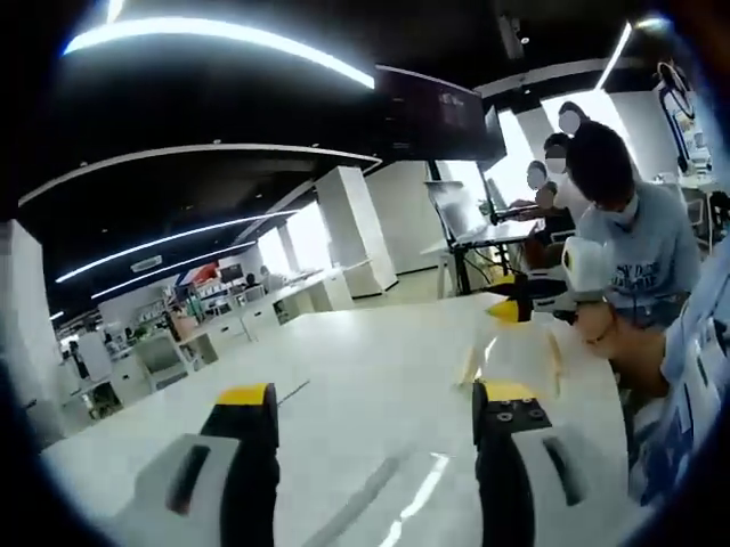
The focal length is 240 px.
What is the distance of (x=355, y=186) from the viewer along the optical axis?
449.7 cm

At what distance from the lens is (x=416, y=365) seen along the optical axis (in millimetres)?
428

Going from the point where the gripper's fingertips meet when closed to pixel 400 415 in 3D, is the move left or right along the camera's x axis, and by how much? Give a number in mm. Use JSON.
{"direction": "right", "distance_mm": 45}

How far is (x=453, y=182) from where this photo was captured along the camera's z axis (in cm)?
93.5

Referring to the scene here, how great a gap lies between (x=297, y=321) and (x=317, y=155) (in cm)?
356.6

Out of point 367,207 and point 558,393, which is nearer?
point 558,393

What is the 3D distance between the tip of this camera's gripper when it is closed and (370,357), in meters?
0.432

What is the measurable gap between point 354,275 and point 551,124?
15.824 ft

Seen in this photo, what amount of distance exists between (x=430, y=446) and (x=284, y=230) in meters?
6.013

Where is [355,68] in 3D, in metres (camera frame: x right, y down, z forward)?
(-0.146, -1.848, 1.608)

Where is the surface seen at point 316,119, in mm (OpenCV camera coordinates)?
(-765, -2136, 2815)

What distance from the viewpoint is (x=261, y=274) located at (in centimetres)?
485.5

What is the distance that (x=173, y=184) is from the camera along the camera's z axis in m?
2.319

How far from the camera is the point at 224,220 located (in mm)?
4435

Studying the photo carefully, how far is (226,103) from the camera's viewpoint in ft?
5.605

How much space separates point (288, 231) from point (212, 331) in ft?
13.632

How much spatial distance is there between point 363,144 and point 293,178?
1.500 meters

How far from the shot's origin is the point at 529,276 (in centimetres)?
30.7

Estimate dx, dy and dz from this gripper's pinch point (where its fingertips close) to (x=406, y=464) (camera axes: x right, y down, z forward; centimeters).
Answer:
(4.3, 17.0, 8.4)

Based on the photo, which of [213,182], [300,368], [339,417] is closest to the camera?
[339,417]

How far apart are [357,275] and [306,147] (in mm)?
2399

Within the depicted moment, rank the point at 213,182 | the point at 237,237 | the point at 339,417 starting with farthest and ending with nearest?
the point at 237,237
the point at 213,182
the point at 339,417

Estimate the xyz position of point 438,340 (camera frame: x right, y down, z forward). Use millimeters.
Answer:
(146, 149, 497)

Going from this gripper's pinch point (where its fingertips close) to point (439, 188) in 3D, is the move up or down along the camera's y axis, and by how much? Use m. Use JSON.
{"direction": "up", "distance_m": 0.359}

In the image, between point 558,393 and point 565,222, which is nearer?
point 558,393

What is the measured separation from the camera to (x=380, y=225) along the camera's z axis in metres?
5.130
